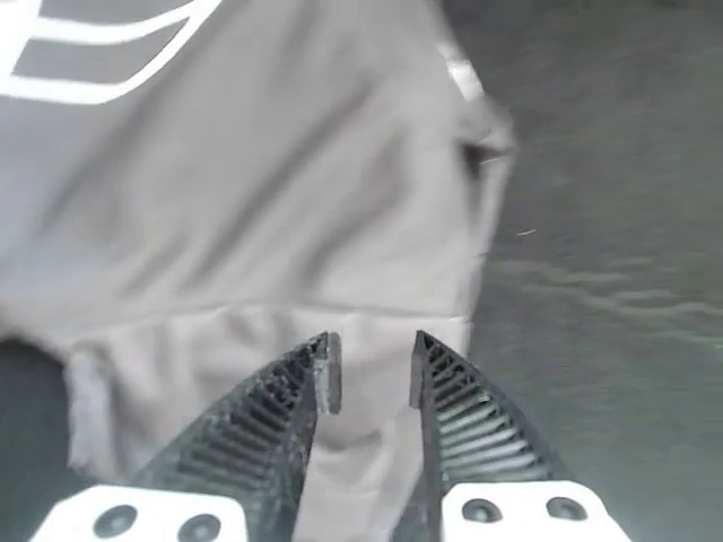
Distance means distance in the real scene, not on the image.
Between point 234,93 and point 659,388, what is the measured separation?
226 millimetres

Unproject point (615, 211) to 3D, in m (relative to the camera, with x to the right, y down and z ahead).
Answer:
(0.114, -0.023, 0.227)

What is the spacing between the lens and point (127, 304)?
0.198 meters

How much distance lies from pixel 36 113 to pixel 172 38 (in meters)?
0.057

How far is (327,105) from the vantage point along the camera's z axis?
8.01 inches

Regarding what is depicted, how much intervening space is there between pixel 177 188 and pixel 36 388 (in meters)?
0.095

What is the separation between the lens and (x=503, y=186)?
22.0 centimetres

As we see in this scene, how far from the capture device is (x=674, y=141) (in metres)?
0.229

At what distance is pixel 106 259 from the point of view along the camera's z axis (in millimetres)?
197

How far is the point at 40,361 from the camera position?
19.8 cm

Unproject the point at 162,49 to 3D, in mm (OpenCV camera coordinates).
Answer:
(-73, -81, 195)

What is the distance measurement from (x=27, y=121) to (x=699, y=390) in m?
0.306

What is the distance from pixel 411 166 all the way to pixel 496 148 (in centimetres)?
3.9

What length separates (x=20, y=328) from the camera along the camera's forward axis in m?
0.195

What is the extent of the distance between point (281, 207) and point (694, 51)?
0.195 m

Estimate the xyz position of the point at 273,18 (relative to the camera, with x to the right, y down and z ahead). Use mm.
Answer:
(-32, -94, 197)

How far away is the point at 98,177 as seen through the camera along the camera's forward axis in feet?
0.643

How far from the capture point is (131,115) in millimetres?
195
